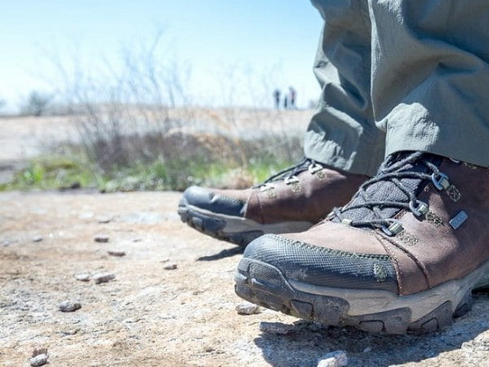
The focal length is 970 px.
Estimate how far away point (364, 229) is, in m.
0.89
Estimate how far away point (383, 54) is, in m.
0.95
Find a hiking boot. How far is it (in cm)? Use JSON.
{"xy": [400, 250], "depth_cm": 87.0}
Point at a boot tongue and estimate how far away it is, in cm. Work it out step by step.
Position in the image: (390, 187)
Edge pixels: (333, 220), (430, 154)
Size in pixels = sqrt((430 - 333)**2 + (220 - 154)**2) = 117 px
Physical size ~ 11.1 cm
Distance = focal length * physical size / size in pixels = 970 * 11.1 / 117 = 92.0 cm
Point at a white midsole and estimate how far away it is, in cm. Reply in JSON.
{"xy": [406, 301], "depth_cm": 84.9}
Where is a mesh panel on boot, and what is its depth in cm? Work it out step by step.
Position in the image: (324, 263)
Edge pixels: (246, 249), (396, 281)
Size in pixels = sqrt((396 - 246)**2 + (281 - 249)**2) = 153 px
Physical size ~ 13.3 cm
Distance = focal length * physical size / size in pixels = 970 * 13.3 / 153 = 84.3 cm
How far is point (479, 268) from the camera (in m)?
0.93
